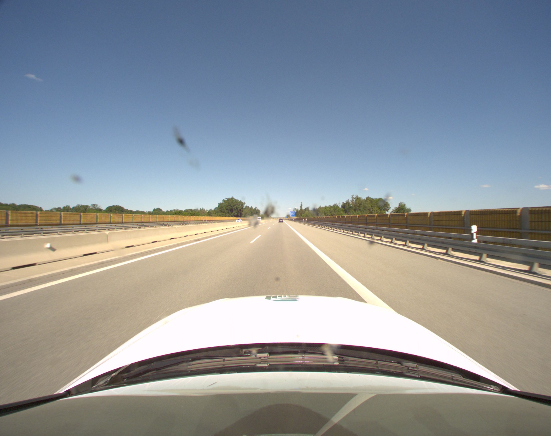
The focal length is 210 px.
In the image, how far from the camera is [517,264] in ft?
19.9

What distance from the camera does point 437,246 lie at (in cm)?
988

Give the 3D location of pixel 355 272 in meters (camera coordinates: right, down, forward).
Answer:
(2.11, 1.52, 5.67)

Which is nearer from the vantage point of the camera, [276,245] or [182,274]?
[182,274]

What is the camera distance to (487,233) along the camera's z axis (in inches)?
302

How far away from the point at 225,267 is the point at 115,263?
4068 millimetres

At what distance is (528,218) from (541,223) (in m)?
0.33

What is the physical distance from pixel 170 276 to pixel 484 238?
9.57 metres

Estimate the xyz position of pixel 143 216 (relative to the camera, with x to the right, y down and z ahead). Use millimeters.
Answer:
(-21868, -31, 33201)

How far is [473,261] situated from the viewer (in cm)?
658

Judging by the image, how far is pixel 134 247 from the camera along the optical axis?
10.3m

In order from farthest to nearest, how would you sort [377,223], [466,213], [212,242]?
1. [377,223]
2. [212,242]
3. [466,213]

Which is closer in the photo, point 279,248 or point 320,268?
point 320,268

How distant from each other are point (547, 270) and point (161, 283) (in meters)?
9.82

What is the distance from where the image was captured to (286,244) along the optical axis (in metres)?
11.9

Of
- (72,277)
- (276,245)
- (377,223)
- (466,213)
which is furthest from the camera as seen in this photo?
(377,223)

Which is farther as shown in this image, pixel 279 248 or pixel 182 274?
pixel 279 248

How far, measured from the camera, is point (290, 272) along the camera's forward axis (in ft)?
19.1

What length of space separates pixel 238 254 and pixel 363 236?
10780 millimetres

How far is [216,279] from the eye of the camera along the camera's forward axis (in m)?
5.25

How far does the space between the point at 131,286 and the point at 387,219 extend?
1523 centimetres

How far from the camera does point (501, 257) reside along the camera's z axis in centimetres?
702

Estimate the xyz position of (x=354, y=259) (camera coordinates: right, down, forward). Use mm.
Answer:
(2743, 1533, 7534)
